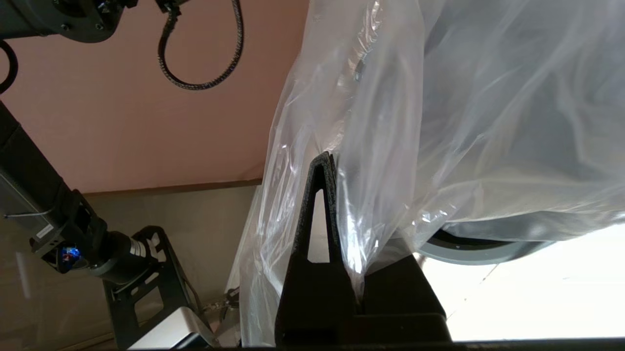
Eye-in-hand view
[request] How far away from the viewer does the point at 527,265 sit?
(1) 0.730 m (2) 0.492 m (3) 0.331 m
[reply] 2
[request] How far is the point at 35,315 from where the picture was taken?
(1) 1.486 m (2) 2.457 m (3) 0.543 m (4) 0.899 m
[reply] 4
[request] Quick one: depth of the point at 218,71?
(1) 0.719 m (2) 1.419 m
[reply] 1
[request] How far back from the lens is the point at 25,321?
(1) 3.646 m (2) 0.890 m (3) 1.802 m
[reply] 2
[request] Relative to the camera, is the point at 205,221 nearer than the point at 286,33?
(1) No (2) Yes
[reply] 1
